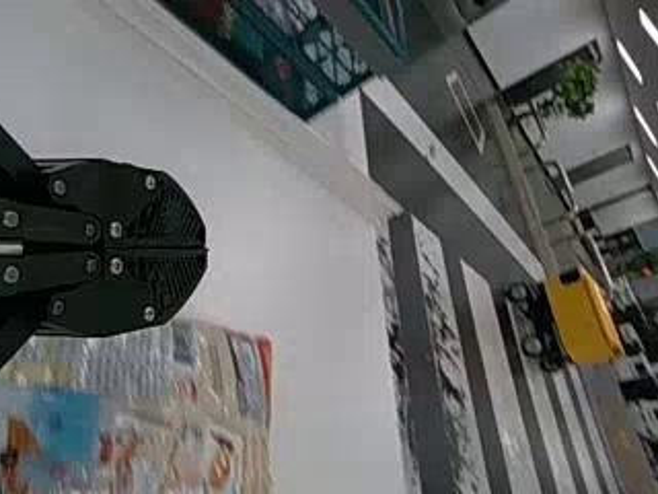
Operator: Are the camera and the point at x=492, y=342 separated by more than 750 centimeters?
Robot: No
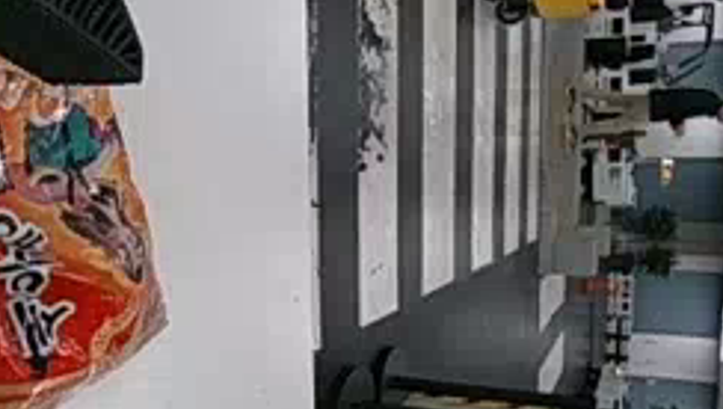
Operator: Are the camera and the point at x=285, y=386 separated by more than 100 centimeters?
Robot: No
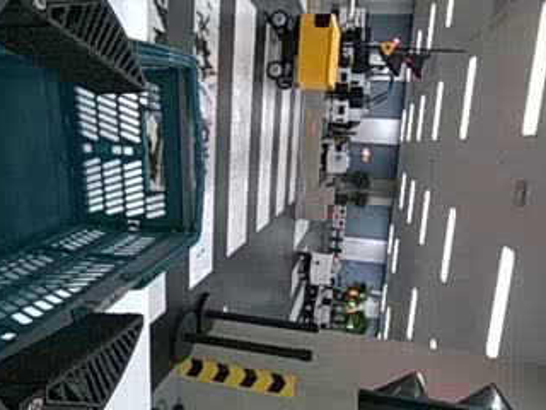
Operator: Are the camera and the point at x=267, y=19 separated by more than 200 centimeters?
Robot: Yes
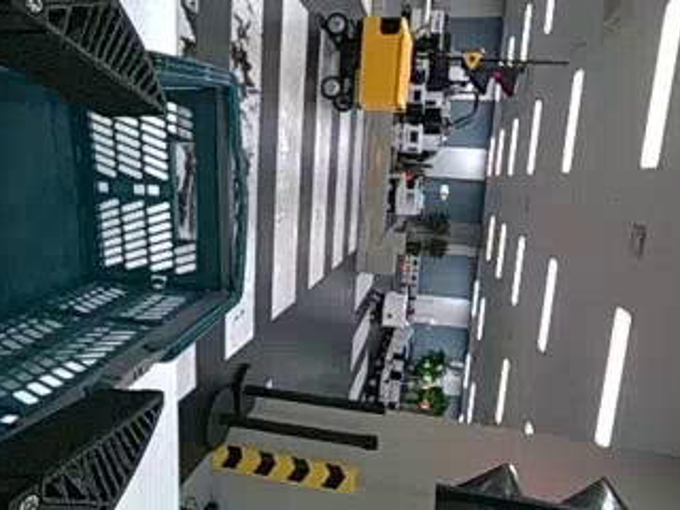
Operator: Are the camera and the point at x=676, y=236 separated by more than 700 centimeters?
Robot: No
